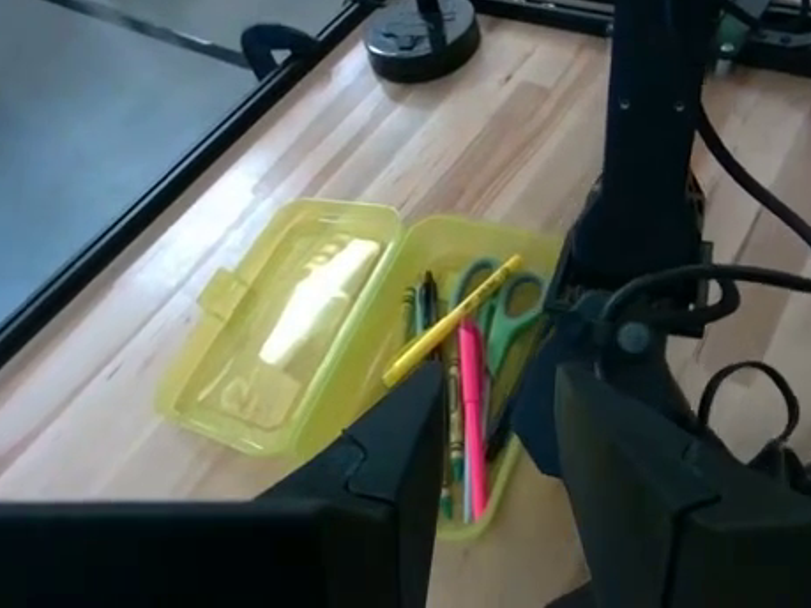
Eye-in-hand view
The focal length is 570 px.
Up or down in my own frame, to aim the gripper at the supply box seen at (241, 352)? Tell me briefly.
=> You'd move down.
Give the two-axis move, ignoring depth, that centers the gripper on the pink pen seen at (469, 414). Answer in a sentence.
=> In the plane at right angles to the fingers, the tool must move to align with the pink pen seen at (469, 414) by 0.2 centimetres to the left and 14.8 centimetres down.
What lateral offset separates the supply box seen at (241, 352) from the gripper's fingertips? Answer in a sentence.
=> Measured sideways from the fingers, the position of the supply box seen at (241, 352) is 18.4 centimetres to the left.
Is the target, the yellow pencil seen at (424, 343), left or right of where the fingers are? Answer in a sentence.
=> To bring the tool in line with the yellow pencil seen at (424, 343), nudge it left.
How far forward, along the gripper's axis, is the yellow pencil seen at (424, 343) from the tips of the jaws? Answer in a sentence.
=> Looking down the gripper's axis, the fingertips are behind the yellow pencil seen at (424, 343) by 28.1 centimetres.
